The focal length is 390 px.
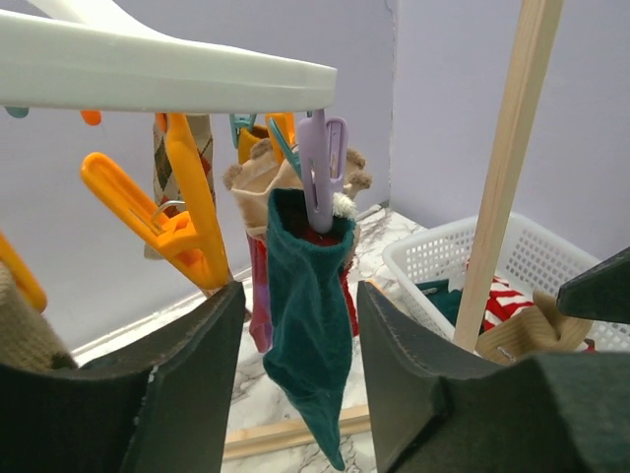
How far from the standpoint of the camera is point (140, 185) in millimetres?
551

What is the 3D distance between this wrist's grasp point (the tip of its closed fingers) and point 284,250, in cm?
3.4

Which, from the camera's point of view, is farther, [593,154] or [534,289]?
[534,289]

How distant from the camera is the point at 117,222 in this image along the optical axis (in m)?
0.56

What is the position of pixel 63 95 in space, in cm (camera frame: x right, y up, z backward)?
(-5.6, 3.2, -8.3)

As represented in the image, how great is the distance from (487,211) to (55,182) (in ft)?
1.66

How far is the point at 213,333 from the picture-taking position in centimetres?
9.7

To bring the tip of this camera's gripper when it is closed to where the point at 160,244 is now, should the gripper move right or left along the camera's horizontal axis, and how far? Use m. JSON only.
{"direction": "left", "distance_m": 0.040}

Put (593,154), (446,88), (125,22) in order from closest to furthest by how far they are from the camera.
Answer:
(125,22), (593,154), (446,88)

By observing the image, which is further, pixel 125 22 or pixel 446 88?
pixel 446 88

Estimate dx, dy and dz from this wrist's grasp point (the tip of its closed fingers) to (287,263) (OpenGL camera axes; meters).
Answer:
(-0.008, 0.008, -0.037)

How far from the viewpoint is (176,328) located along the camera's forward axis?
0.10 metres

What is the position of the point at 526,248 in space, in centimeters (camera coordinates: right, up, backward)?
(33.8, -1.2, -62.4)

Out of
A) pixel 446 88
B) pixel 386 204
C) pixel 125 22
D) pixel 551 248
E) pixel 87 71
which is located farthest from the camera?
pixel 386 204

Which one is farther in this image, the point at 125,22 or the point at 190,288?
the point at 190,288

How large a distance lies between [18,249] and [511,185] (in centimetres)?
57.9

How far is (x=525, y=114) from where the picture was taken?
0.26 m

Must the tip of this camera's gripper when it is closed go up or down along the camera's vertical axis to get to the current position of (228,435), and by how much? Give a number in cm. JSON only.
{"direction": "down", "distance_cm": 20.8}

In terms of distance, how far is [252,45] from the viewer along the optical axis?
1.862 ft

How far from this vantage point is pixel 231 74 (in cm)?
10.8

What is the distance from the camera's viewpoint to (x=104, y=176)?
105 millimetres

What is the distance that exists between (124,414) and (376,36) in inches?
30.37

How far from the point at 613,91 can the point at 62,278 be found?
789mm

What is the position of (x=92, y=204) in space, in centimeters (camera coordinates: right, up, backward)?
(-31.0, 5.1, -52.4)

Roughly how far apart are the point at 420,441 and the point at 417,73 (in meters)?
0.76

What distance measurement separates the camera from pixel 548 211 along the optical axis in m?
0.62

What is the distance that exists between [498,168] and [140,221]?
0.26 m
